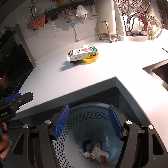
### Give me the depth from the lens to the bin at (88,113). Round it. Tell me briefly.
Approximately 11 inches.

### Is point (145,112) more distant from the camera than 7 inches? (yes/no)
no

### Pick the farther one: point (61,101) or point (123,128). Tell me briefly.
It's point (61,101).

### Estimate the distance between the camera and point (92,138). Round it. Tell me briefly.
Point (92,138) sits about 13 inches away.

